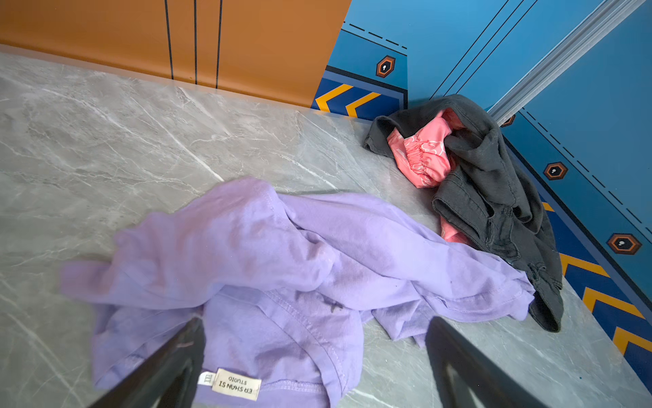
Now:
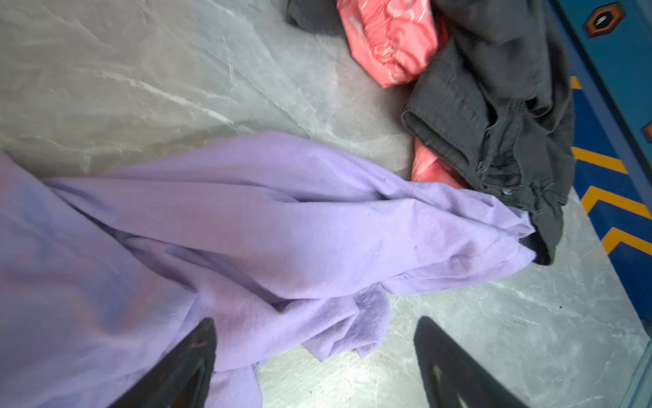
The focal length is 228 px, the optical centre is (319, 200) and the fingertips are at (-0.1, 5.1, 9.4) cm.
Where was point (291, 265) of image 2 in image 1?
[388, 252]
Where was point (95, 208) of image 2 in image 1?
[288, 209]
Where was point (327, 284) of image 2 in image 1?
[405, 270]
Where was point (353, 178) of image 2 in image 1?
[410, 225]
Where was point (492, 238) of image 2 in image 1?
[503, 279]
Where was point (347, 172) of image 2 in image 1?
[407, 221]
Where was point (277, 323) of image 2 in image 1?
[380, 283]
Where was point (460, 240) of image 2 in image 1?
[481, 277]
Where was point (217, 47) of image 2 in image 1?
[330, 153]
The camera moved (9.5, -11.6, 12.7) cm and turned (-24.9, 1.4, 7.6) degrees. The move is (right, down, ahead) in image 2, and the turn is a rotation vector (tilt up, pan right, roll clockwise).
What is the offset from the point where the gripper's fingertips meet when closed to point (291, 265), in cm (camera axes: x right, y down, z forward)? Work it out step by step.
Match in image 1: (388, 252)
Lens distortion: small
Without the rotation = (388, 252) rotated by (24.9, -1.4, -7.6) degrees = (382, 142)
Parallax in y = 142 - 265 = -123 px
Pixels from centre = 142 - 200 = -58 px
Depth = (focal length * move down - pixels from centre * move ahead) / parallax = (228 * (-11.6) - (-58) * 12.7) / (-123) = (-2644.8 - (-736.6)) / (-123) = -1908.2 / (-123) = 15.5 cm
Right of the camera ~ -1.8 cm
Down from the camera ~ 4.1 cm
Offset = (right, down, depth) - fingertips = (-1.8, 4.1, 15.5) - (-0.1, 5.1, 9.4) = (-1.7, -1.0, 6.1) cm
Between the fingers? no
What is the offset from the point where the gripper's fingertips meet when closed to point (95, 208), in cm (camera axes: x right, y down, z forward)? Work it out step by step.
Match in image 1: (288, 209)
Lens distortion: small
Without the rotation = (288, 209) rotated by (24.9, -1.4, -7.6) degrees = (274, 110)
Parallax in x = 274 - 95 = 179 px
Pixels from centre = 274 - 319 = -45 px
Depth = (focal length * move right - pixels from centre * move ahead) / parallax = (228 * 9.5 - (-45) * 12.7) / 179 = (2166 - (-571.5)) / 179 = 2737.5 / 179 = 15.3 cm
Right of the camera = (x - centre x) * depth / focal length = (95 - 319) * 15.3 / 228 = -15.0 cm
Down from the camera = (y - centre y) * depth / focal length = (208 - 200) * 15.3 / 228 = 0.5 cm
Offset = (right, down, depth) - fingertips = (-15.0, 0.5, 15.3) - (-0.1, 5.1, 9.4) = (-14.9, -4.6, 5.9) cm
Between the fingers? no
